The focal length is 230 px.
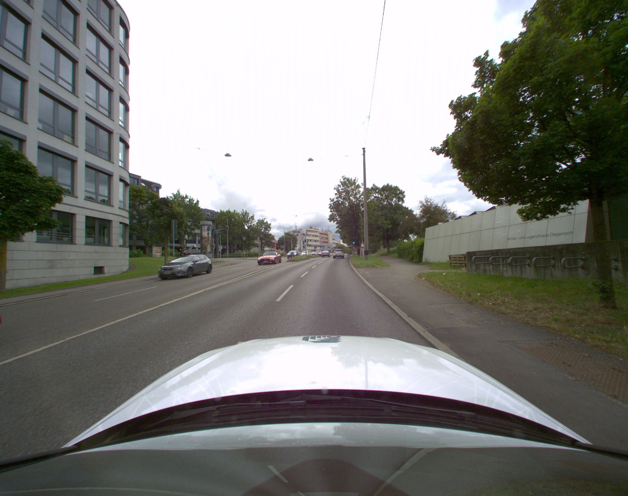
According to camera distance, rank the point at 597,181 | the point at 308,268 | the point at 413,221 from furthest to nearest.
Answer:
the point at 413,221 → the point at 308,268 → the point at 597,181

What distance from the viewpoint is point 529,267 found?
830cm

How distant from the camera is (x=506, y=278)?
325 inches

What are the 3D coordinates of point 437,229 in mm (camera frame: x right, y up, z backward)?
(9732, 1360, -19148)

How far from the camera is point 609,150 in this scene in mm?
4034

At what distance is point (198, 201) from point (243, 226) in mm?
17547

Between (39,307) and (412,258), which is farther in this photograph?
(412,258)

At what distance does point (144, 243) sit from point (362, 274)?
45.2m

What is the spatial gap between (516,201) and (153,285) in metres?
14.3

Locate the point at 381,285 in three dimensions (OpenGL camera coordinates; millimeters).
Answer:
(2516, -1519, -9330)

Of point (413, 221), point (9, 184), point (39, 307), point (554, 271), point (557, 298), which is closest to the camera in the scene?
point (39, 307)

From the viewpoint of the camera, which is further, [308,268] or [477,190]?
[308,268]

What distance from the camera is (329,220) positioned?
108 ft

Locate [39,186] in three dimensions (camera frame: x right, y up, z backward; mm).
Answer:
(-12886, 2746, -10865)

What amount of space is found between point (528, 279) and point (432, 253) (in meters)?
12.0

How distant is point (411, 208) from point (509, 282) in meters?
36.8

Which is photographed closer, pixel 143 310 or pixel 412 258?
pixel 143 310

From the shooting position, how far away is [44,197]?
34.8 ft

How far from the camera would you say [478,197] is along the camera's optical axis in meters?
6.15

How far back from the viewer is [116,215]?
61.3ft

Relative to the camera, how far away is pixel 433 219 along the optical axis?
28040mm

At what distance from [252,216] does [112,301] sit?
67.5 meters

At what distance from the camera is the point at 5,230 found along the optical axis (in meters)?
9.77
